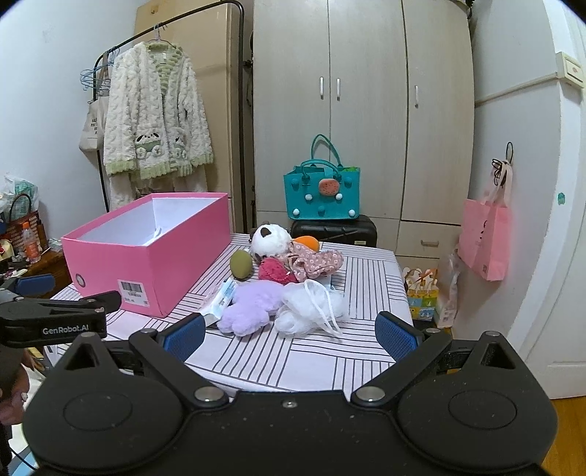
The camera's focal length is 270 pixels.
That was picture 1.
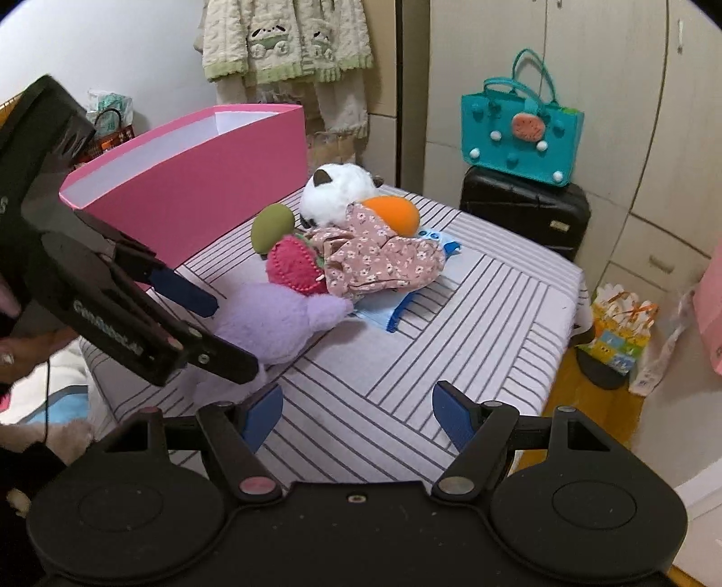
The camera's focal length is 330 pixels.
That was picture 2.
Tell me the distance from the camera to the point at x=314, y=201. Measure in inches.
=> Roughly 11.6 inches.
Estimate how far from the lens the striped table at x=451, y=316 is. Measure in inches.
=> Roughly 10.1 inches.
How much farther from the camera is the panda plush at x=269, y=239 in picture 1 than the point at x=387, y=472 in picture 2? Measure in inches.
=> 11.4 inches.
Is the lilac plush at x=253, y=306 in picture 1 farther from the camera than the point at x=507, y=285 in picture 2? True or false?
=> True.
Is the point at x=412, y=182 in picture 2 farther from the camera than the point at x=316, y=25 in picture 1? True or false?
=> True.
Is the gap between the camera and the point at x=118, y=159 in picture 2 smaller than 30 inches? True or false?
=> True.
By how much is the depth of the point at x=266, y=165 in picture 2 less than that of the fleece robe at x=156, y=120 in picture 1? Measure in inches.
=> 23.8 inches.
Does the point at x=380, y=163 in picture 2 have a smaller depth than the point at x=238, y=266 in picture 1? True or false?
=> False.
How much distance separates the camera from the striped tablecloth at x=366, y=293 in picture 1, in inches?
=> Roughly 16.4 inches.
